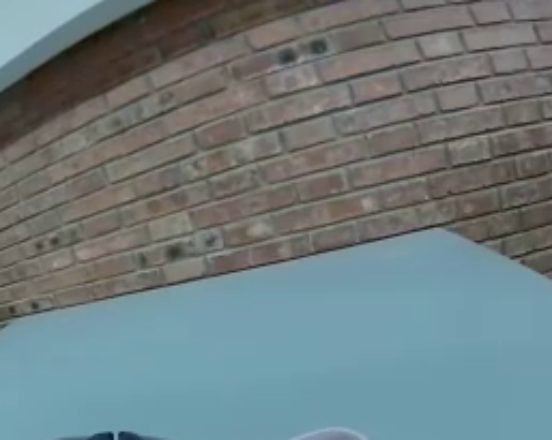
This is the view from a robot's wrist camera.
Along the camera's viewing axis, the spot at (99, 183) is 745 millimetres out.
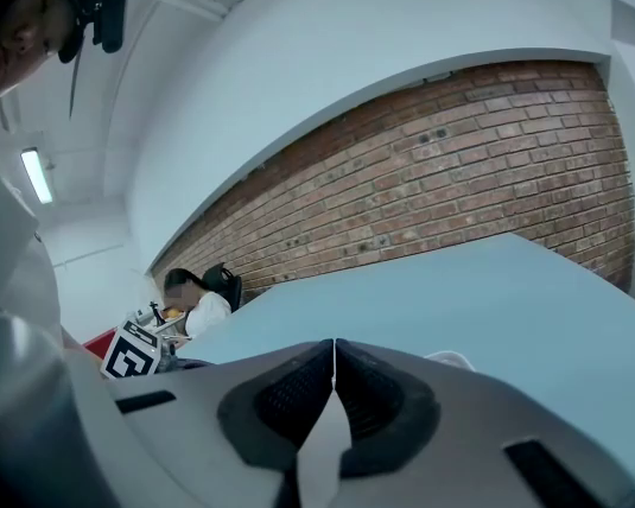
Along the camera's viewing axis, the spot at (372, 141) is 640 millimetres out.
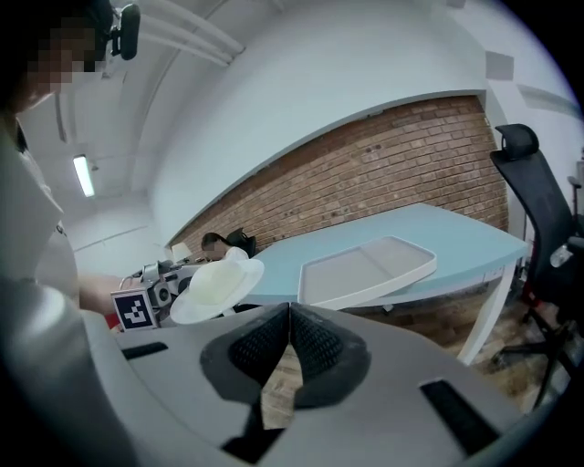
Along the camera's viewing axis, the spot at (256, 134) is 950 millimetres out.
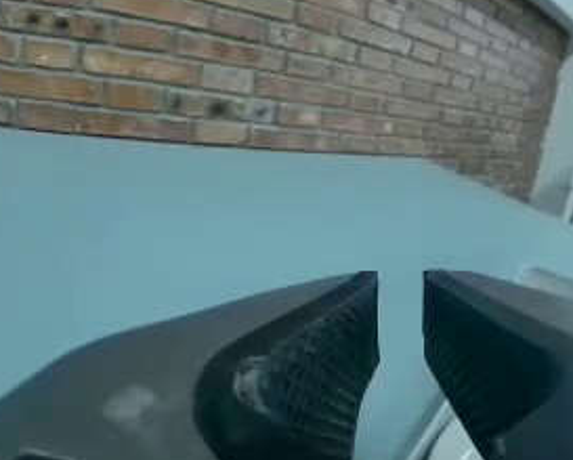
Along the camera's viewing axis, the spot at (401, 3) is 650 millimetres out.
